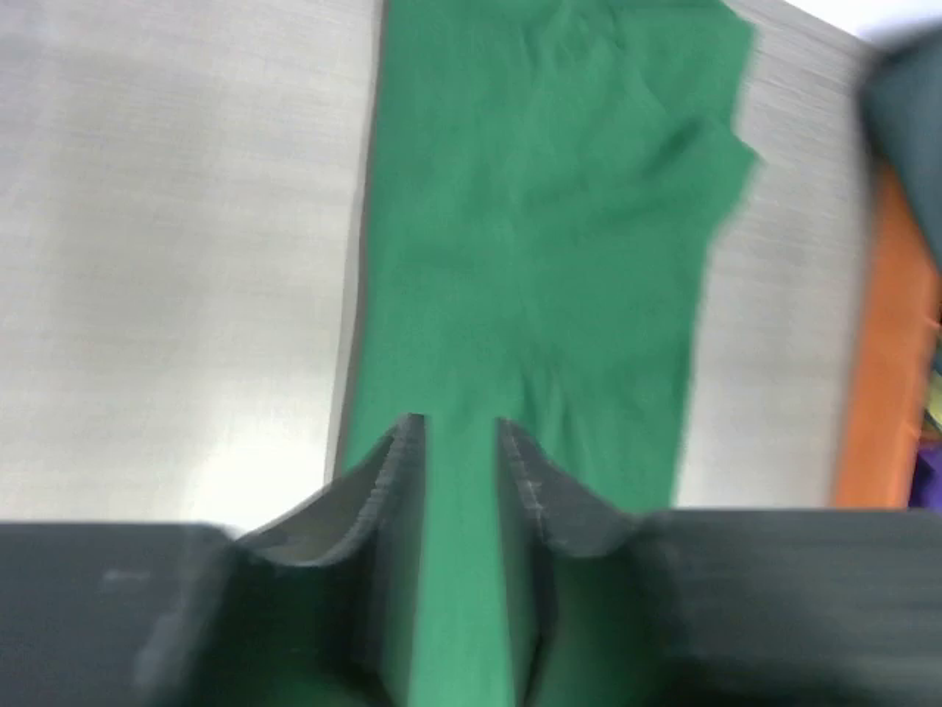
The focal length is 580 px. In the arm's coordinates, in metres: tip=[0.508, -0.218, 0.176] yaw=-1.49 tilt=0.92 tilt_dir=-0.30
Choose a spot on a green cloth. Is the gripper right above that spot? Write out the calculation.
Green cloth: at (561, 162)
Spot straight below the gripper: (325, 381)
Error right in the picture ≈ 0.129 m
Error up in the picture ≈ 0.119 m
Picture right, in the arm's axes = (cos(yaw), sin(yaw)) = (cos(-1.49), sin(-1.49)) = (0.081, -0.997)
Picture up, in the arm's axes = (-sin(yaw), cos(yaw)) = (0.997, 0.081)
Move = error right × picture right + error up × picture up = 0.129 × (0.081, -0.997) + 0.119 × (0.997, 0.081) = (0.129, -0.119) m
Goal = tip + move = (0.508, -0.218) + (0.129, -0.119) = (0.637, -0.337) m
Length of the move = √(0.129² + (-0.119)²) = 0.176 m
Lined up (within 0.02 m)? 0.176 ≥ 0.02, so no
